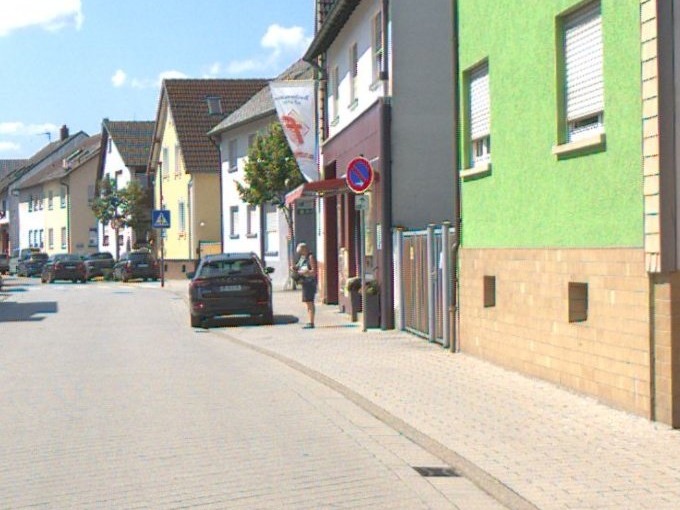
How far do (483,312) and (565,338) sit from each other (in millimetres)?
4200

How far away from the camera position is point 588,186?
16435 millimetres

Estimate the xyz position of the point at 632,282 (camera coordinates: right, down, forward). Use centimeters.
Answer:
(259, 24, 1486)

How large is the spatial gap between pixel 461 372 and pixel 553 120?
3699 millimetres

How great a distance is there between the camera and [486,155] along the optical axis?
867 inches

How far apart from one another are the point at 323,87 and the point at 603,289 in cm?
2984

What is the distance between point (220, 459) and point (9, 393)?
647 cm

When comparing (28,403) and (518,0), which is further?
(518,0)

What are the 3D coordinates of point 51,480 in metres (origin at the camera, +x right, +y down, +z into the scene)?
(-2.02, 1.52, 11.21)

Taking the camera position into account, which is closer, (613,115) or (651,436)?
(651,436)

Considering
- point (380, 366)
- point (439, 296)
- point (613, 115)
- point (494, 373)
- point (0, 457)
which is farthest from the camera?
point (439, 296)

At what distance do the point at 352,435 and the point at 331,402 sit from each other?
9.97 feet

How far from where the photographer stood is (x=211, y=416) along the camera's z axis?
15.8m

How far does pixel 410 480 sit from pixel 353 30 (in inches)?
1007

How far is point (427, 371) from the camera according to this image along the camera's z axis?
20.3 meters

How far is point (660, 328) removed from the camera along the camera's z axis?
46.6 feet

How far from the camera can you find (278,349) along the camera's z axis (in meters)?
25.9

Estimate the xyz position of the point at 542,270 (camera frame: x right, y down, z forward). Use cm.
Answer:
(221, 16, 1818)

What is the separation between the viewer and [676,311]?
13.8 metres

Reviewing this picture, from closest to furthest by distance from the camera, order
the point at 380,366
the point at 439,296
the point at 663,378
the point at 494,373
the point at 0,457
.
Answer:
the point at 0,457
the point at 663,378
the point at 494,373
the point at 380,366
the point at 439,296

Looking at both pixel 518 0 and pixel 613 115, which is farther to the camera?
pixel 518 0

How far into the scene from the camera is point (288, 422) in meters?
15.2

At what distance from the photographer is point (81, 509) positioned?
9810 millimetres
